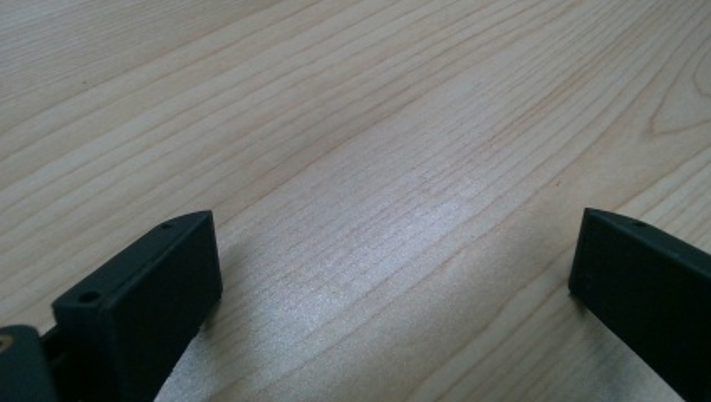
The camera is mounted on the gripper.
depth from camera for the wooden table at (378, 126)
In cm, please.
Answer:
15.8
